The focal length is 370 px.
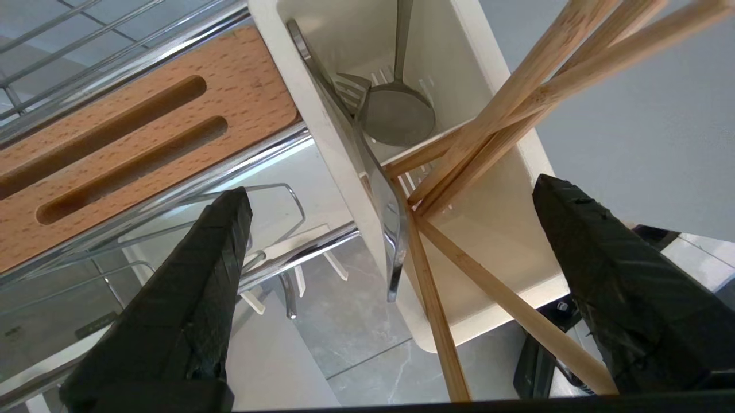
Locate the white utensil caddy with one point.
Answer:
(488, 229)

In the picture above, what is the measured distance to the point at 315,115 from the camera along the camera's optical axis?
15.9cm

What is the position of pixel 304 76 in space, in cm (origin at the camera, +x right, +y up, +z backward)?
(-2.4, 5.6, -15.4)

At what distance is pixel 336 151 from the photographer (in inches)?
6.28

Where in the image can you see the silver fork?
(367, 166)

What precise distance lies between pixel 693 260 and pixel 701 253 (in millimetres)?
13

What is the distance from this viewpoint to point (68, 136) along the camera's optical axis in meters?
0.160

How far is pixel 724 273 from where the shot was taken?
1.561 ft

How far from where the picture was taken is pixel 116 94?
15.8 centimetres

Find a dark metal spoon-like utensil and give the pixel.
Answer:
[396,114]

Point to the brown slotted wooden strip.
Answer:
(132, 137)

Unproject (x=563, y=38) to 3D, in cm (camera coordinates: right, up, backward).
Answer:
(4.8, 4.2, -9.0)

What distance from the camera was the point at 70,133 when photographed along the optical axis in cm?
16.0

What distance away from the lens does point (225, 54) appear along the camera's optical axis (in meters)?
0.163

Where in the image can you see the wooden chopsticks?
(505, 109)

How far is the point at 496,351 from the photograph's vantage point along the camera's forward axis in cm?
74.3
